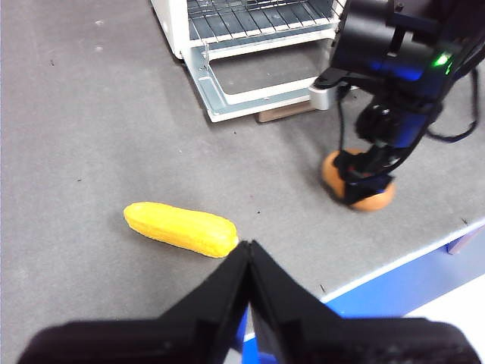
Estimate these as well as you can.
**Question:** which way to nudge the arm for the yellow corn cob at pixel (204,233), left or right
**Answer:** Going by the photo, left.

**Question:** How far in front of the end effector tip, along its axis, is the yellow corn cob at pixel (204,233), in cm?
**Answer:** About 21.9 centimetres.

